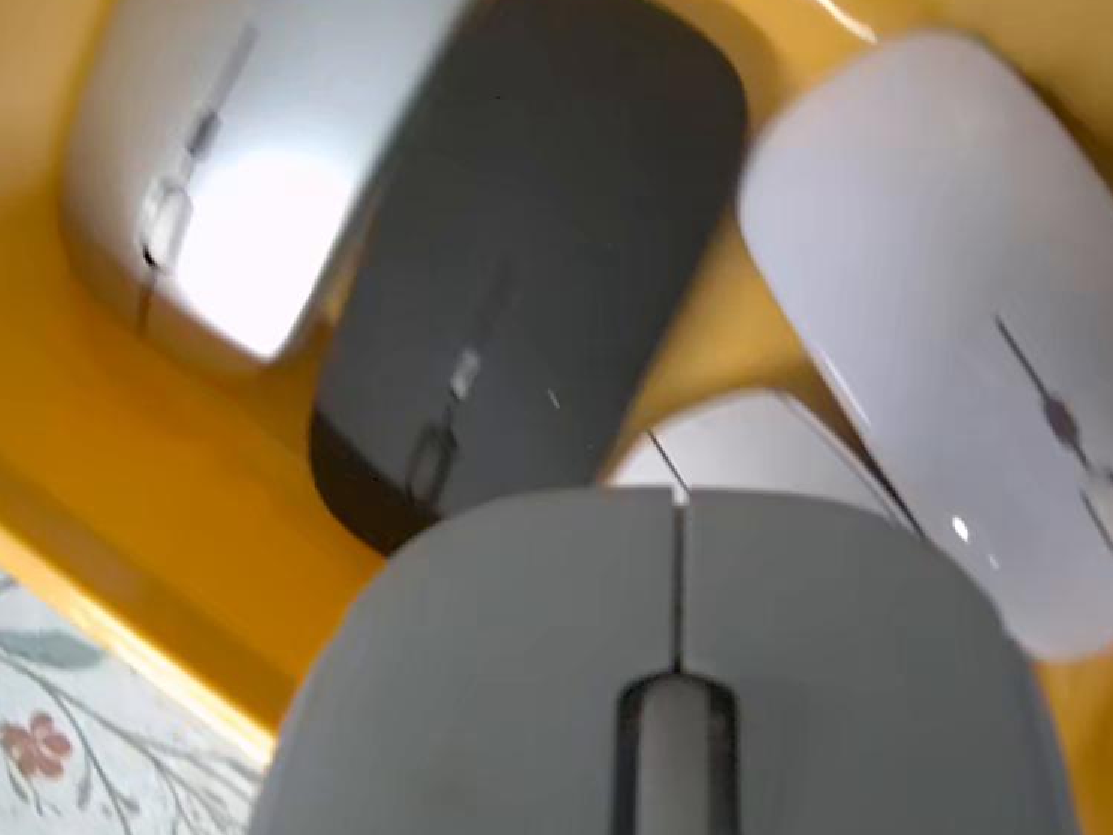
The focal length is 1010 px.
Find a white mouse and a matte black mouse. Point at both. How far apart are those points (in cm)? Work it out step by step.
White mouse: at (970, 284), depth ≈ 17.7 cm
Matte black mouse: at (571, 148), depth ≈ 18.1 cm
Offset across the image ≈ 7.5 cm
Depth offset = 18.1 − 17.7 = 0.4 cm
Total distance = √(offset across the image² + depth offset²) = √(7.5² + 0.4²) = 7.5 cm
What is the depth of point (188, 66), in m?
0.180
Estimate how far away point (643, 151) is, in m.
0.181
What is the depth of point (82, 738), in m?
0.228
